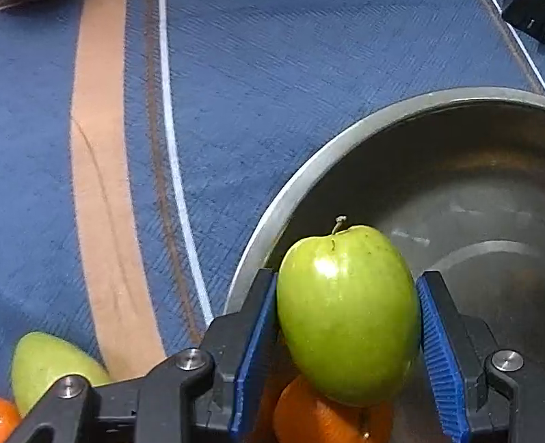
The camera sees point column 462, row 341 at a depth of 0.087 m.
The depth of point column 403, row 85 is 0.186 m.
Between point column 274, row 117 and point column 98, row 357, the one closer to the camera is point column 98, row 357.
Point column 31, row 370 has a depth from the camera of 0.121 m.
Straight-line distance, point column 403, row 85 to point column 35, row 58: 0.189 m.
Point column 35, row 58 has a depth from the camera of 0.181 m.
